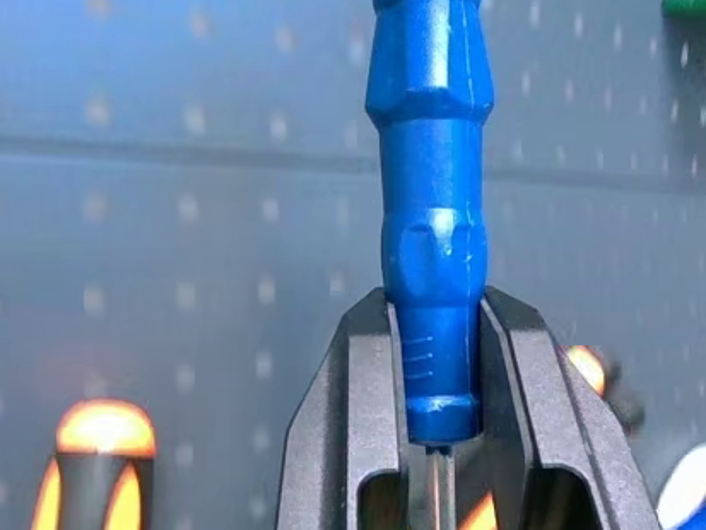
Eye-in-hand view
From the camera, how far is the spot at (289, 387)?
(1) 11.3 cm
(2) 6.7 cm
(3) 18.9 cm
3
Order the spot at (542, 120) and the spot at (419, 212) by distance to the camera: which is closest?
(1) the spot at (542, 120)
(2) the spot at (419, 212)
2
Estimate the distance between the camera and the spot at (88, 111).
(1) 5.3 cm
(2) 16.8 cm
(3) 29.8 cm
(4) 9.5 cm
2
Estimate how far from the lens the spot at (433, 178) is.
(1) 16.3 cm
(2) 35.2 cm
1
What distance is the spot at (447, 125) from the camera at?
(1) 16.4 cm
(2) 49.4 cm
(3) 28.5 cm
(4) 9.5 cm
1
Looking at this photo, what's the depth of the spot at (149, 265)?
(1) 16.7 cm
(2) 48.9 cm
(3) 23.9 cm
(4) 34.2 cm
1
distance the spot at (447, 125) and the spot at (149, 265)
(1) 27.3 cm
(2) 14.7 cm
(3) 50.7 cm
(4) 7.9 cm
4
